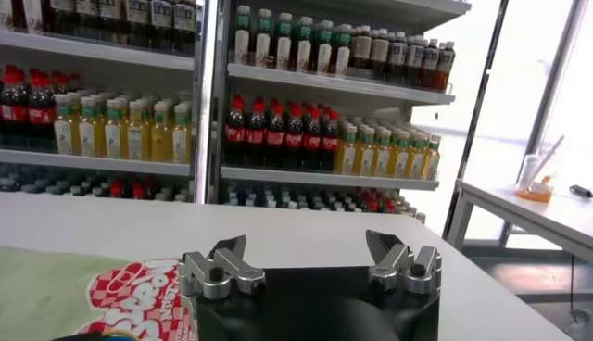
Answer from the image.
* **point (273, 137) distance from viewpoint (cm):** 111.4
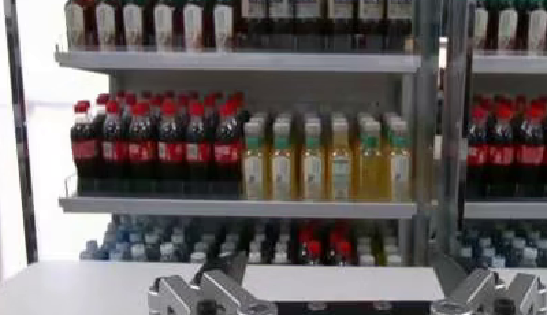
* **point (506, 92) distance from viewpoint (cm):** 134.8
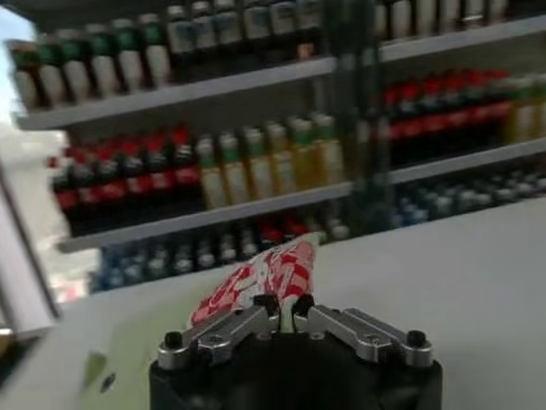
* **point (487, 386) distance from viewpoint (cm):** 30.3
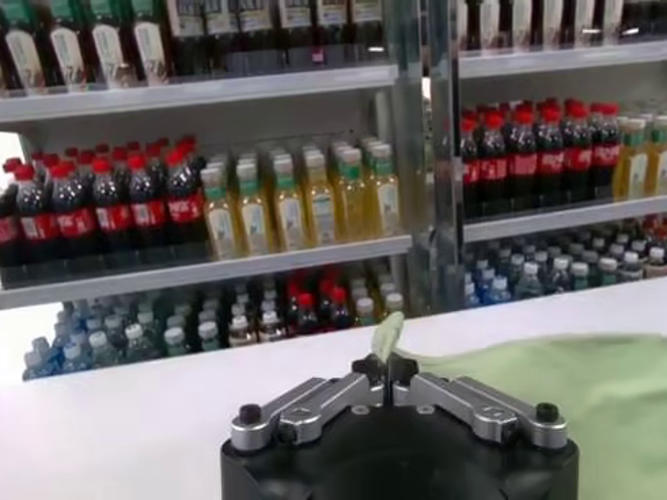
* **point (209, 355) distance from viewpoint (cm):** 44.6
